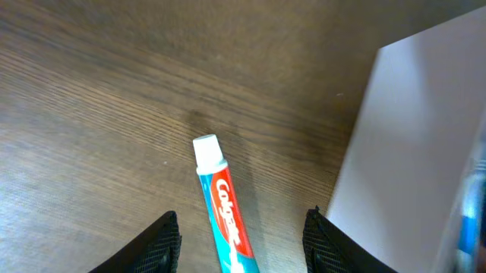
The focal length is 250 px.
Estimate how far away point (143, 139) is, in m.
0.173
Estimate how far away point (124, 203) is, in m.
0.173
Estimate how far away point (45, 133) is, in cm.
16.2
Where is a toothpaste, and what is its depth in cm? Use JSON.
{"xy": [235, 252], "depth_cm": 16.0}
